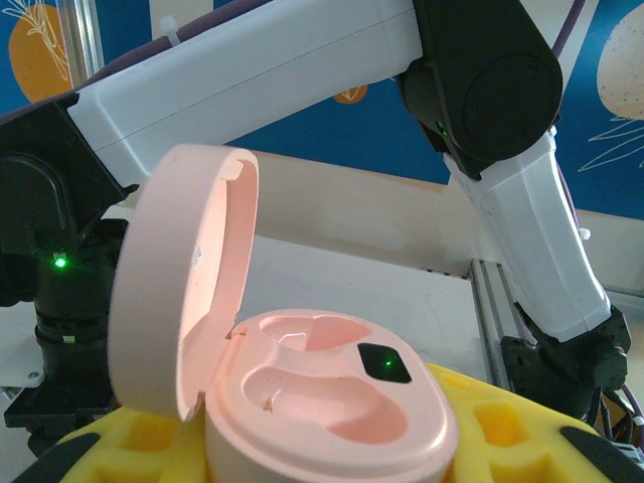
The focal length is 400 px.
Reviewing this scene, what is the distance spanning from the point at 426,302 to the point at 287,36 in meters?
0.460

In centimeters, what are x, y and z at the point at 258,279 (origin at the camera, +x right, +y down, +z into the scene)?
(-9.5, 5.6, 58.2)

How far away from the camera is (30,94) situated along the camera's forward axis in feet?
2.013

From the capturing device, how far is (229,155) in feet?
0.232

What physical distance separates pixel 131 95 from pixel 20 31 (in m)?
0.572

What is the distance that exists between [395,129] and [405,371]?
23.84 inches

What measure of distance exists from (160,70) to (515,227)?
23.8cm

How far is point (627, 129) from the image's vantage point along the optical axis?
22.28 inches

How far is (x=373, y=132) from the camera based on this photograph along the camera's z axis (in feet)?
2.122

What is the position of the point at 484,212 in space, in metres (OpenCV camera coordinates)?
(0.112, -0.019, 0.273)

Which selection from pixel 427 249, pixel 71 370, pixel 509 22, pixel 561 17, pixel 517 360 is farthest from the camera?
pixel 427 249

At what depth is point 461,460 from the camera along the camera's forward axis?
0.064m

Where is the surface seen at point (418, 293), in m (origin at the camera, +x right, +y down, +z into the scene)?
(0.143, 0.079, 0.593)

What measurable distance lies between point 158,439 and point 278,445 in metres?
0.028

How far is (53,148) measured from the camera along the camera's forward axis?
0.643ft

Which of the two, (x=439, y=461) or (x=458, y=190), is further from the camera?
(x=458, y=190)

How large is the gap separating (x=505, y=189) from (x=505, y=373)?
30.3cm

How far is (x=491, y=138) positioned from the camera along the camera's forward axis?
0.213 meters

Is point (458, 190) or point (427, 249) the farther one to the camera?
point (427, 249)

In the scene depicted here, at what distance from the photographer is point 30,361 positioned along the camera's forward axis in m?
0.288

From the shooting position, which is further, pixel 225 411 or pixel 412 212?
pixel 412 212

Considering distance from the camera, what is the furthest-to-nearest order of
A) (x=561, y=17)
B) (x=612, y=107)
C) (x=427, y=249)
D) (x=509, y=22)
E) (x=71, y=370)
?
(x=427, y=249)
(x=612, y=107)
(x=561, y=17)
(x=71, y=370)
(x=509, y=22)

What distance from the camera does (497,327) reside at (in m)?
0.544
